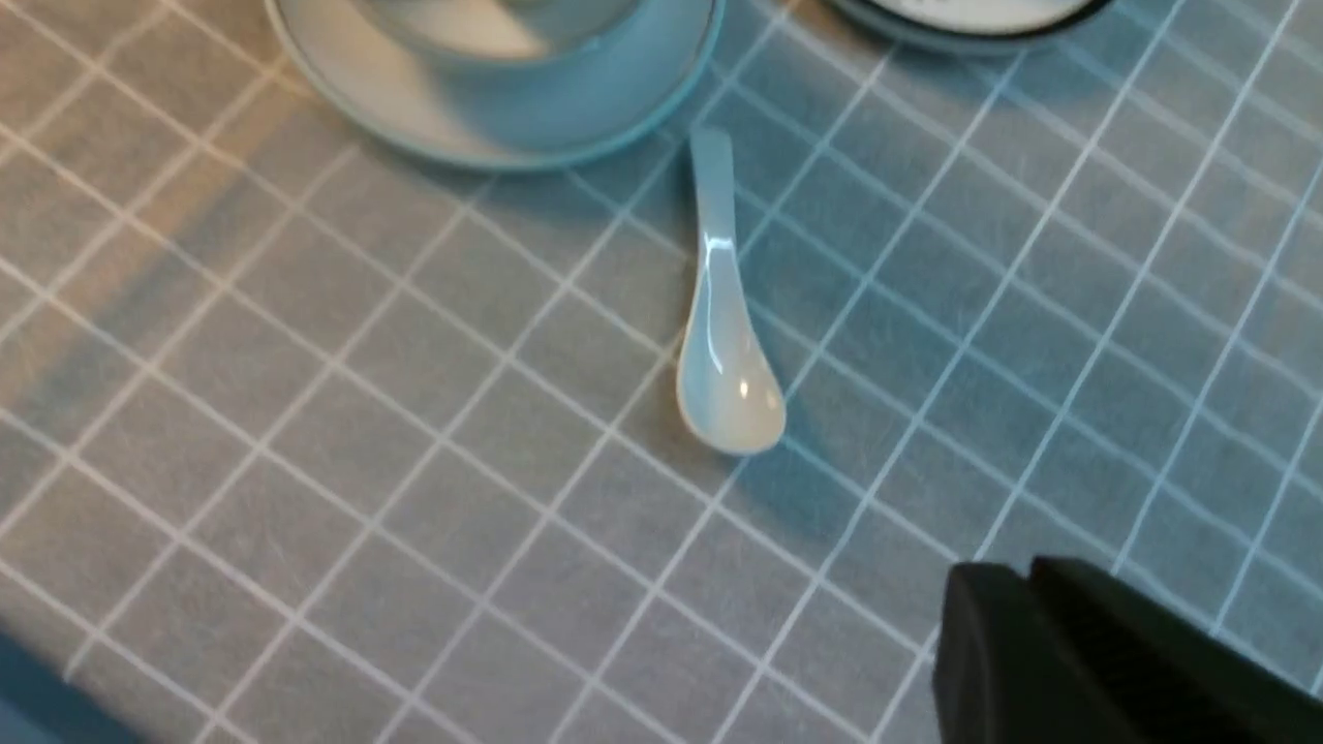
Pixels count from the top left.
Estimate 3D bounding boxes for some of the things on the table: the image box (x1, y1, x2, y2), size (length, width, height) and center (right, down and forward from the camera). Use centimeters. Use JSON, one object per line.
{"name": "white spoon", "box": [677, 128, 787, 456], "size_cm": [13.5, 3.5, 2.3], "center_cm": [1.9, -3.3, 36.3]}

